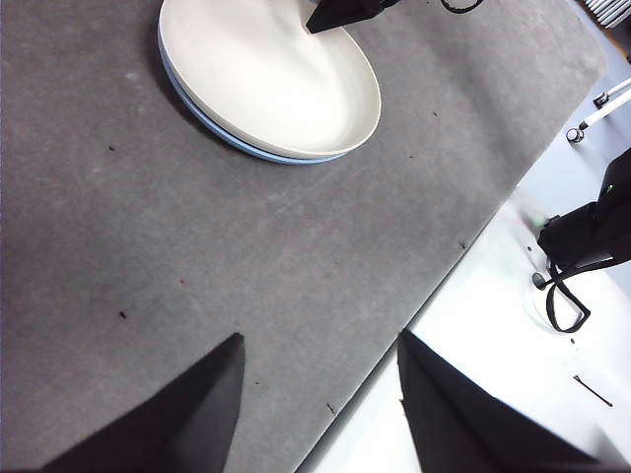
- finger alignment to the white plate at (265,68): left: 5.4 centimeters and up: 7.2 centimeters
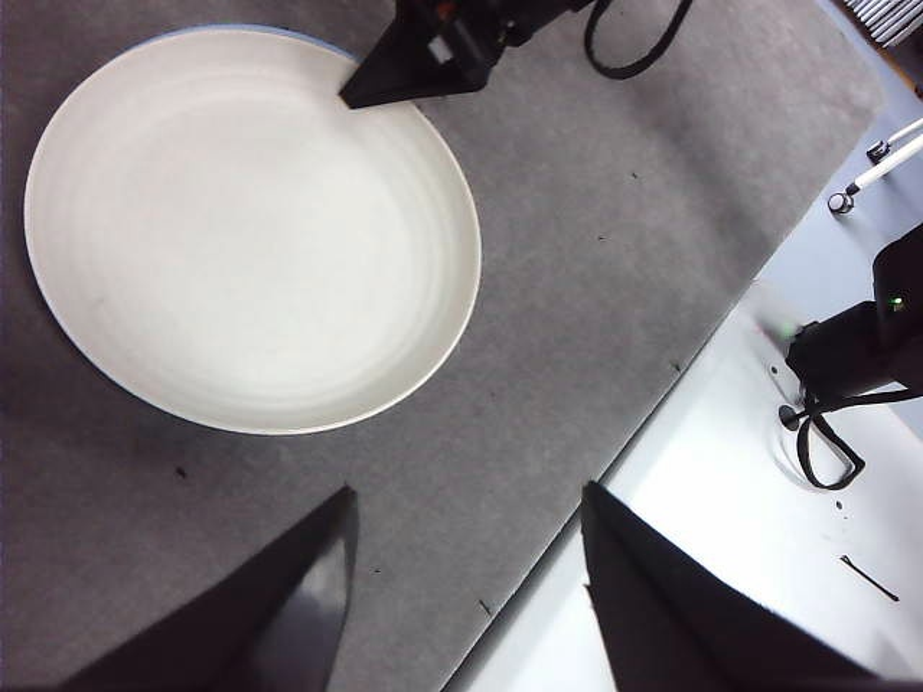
- finger alignment to the white plate at (247,232): left: 11.6 centimeters and up: 0.8 centimeters
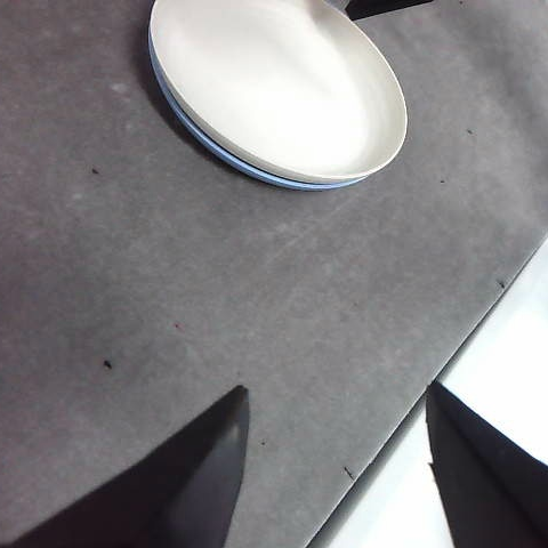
- finger alignment to the stacked plates at (280,86): left: 4.9 centimeters and up: 6.7 centimeters
